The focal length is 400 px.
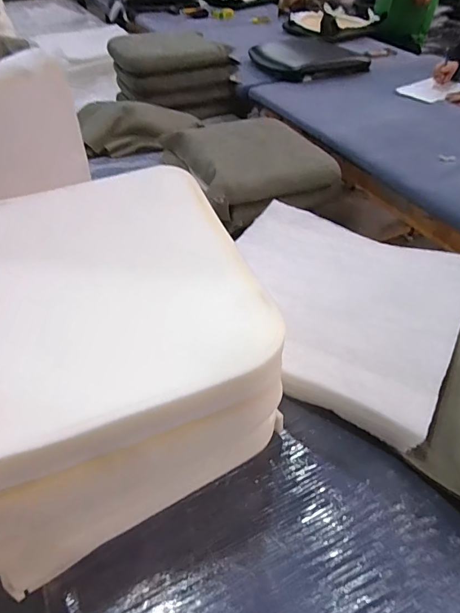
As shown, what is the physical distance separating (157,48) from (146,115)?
1.139 ft

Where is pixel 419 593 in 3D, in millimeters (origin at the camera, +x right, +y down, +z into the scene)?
(268, 405, 543)

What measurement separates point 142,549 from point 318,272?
69.5 centimetres

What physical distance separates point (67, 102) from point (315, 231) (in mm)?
714

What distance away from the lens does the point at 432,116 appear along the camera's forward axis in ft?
4.862

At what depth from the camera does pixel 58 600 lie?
1.808ft

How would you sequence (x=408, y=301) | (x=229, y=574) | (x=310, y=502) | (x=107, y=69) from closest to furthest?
1. (x=229, y=574)
2. (x=310, y=502)
3. (x=408, y=301)
4. (x=107, y=69)

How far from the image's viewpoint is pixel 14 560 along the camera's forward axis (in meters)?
0.468

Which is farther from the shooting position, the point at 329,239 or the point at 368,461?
the point at 329,239

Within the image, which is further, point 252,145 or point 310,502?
point 252,145

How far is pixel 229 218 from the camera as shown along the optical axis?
1.107 metres

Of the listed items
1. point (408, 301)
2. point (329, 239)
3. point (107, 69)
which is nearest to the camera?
point (408, 301)

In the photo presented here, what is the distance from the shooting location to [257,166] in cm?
115.3

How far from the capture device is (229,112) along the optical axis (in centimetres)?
182.4

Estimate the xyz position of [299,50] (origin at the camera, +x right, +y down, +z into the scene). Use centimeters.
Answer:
(35.2, -129.0, 207.1)

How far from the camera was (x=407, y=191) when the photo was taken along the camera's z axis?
1.176 metres

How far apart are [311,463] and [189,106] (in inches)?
64.19

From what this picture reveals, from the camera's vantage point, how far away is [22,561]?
478mm

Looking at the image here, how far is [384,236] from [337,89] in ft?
2.834

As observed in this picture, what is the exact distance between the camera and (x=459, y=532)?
23.70 inches

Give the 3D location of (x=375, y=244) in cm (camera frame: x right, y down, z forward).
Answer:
(37.5, -15.9, 103.3)

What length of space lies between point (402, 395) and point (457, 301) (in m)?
0.272

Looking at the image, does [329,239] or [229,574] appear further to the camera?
[329,239]
